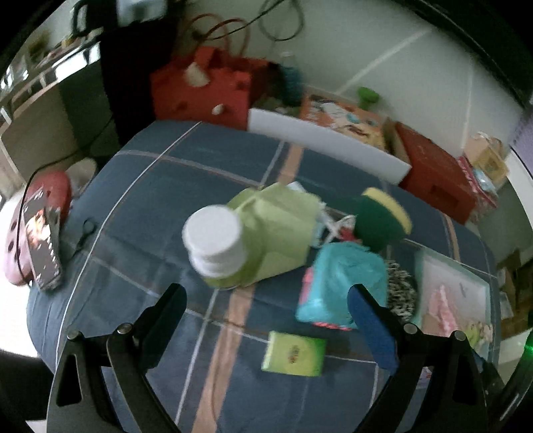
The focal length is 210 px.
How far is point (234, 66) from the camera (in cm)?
36.0
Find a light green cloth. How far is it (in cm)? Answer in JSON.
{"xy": [278, 217], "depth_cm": 28.0}
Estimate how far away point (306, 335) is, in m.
0.222
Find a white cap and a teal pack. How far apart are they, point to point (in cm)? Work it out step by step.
White cap: pixel (212, 233), depth ≈ 16.9 cm
Teal pack: pixel (343, 265), depth ≈ 18.2 cm
Difference in the image plane ≈ 12.2 cm
Depth difference = 18.2 − 16.9 = 1.3 cm
Straight-line distance = √(difference in the image plane² + depth difference²) = √(12.2² + 1.3²) = 12.3 cm
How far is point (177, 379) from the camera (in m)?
0.172
